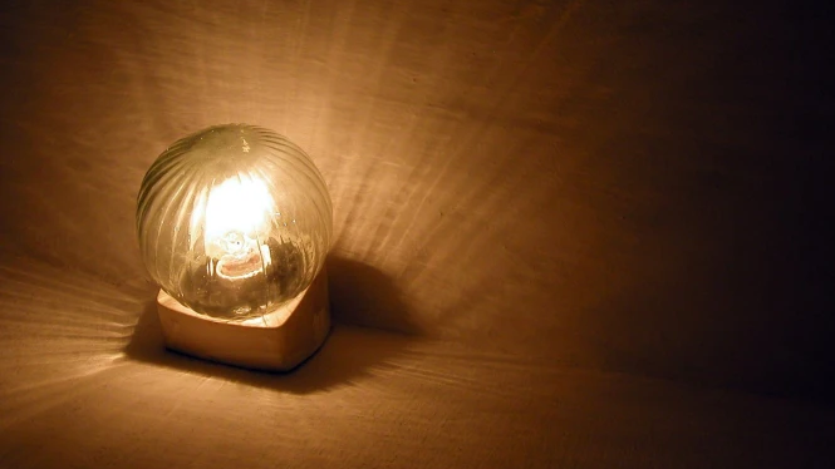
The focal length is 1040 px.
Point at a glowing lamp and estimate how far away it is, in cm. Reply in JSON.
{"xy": [239, 247], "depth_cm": 56.7}
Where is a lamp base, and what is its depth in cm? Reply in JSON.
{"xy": [251, 334], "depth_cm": 57.9}
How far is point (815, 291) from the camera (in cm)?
57.1
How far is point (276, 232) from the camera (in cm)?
56.3
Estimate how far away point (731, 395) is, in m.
0.589
